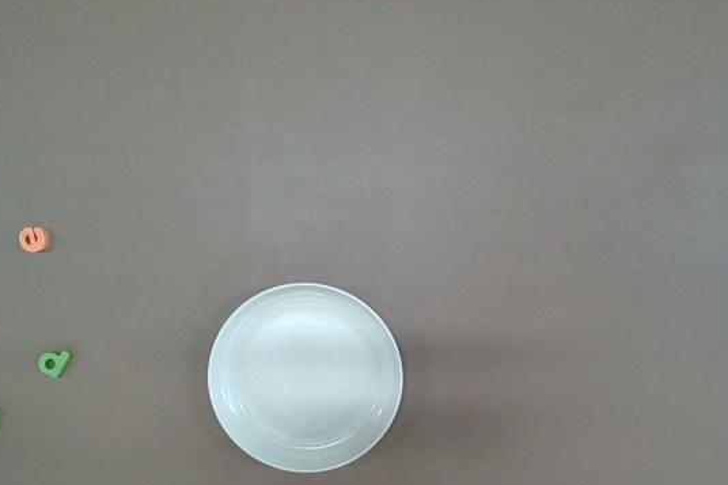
Q1. How much is the width of the beige plate (millimetres)? Roughly is fine.
A1. 200

Q2. At what distance from the camera does the beige plate appear (millimetres)? Roughly is fine.
A2. 559

